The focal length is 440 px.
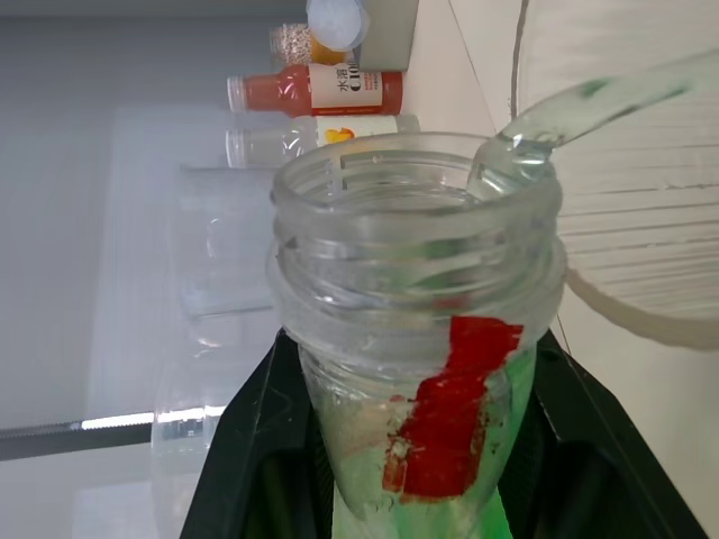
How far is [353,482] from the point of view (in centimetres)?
6.3

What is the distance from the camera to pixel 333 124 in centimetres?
43.2

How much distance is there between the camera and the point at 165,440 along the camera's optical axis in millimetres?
343

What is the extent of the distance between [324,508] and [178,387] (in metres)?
0.343

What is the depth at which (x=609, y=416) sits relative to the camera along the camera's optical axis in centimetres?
6.2

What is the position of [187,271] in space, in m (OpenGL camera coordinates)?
(-0.165, -0.002, -0.426)

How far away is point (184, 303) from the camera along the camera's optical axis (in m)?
0.412

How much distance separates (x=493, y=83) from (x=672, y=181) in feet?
0.506

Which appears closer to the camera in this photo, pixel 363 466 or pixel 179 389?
pixel 363 466

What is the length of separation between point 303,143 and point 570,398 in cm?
40.5

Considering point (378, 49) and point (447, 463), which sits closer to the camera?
point (447, 463)

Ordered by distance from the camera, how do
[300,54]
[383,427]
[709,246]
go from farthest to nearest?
1. [300,54]
2. [709,246]
3. [383,427]

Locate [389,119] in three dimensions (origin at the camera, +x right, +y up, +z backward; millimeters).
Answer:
(30, 147, -435)

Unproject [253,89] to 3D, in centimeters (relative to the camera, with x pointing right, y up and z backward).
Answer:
(-11.8, 20.0, -49.2)

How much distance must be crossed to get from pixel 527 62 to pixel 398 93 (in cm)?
26.6

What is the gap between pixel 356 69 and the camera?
48.2 cm

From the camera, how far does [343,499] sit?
6.7 centimetres

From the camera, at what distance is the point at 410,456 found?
0.191 ft

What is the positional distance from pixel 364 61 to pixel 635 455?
0.456m

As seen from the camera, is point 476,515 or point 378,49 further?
point 378,49

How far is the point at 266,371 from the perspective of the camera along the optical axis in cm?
6.8

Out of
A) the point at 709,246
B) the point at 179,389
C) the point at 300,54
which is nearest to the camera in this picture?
the point at 709,246
